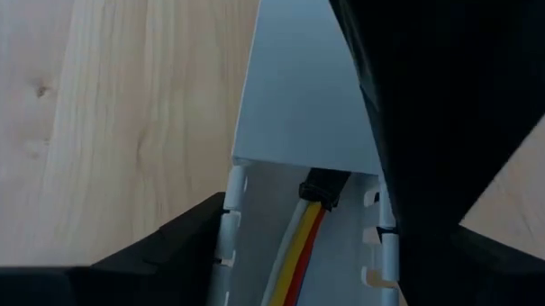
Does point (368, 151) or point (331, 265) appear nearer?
point (368, 151)

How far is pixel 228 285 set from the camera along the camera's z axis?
0.280 feet

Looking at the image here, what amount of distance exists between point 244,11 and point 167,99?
2.58 inches

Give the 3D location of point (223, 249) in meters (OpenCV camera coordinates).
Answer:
(-0.014, 0.029, 0.086)

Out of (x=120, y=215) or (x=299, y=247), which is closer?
(x=299, y=247)

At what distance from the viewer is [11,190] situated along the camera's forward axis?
133 millimetres

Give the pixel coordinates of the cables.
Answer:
(295, 251)

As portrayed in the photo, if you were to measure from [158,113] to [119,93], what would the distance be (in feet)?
0.08

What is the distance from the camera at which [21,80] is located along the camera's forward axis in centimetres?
15.1

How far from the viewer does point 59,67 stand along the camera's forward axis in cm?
15.3

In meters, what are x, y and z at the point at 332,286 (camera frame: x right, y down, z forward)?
(0.024, 0.053, 0.114)

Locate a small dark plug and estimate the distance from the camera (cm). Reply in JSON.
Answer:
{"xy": [322, 187], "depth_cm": 11.1}

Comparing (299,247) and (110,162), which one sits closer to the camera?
(299,247)

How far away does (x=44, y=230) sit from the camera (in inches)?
4.97

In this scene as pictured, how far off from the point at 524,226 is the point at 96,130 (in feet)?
0.65

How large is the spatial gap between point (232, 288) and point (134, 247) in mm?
38

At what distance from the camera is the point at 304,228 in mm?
109

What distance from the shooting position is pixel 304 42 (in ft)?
0.34

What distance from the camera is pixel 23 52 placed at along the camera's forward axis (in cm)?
15.7
